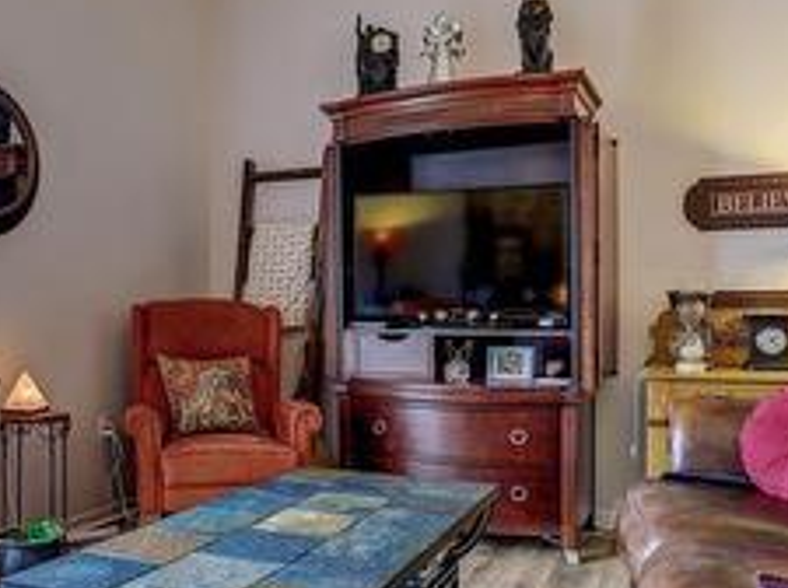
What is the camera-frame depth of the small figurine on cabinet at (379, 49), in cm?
375.8
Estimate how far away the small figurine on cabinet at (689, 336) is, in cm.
334.8
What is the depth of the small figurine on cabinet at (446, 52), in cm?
362.4
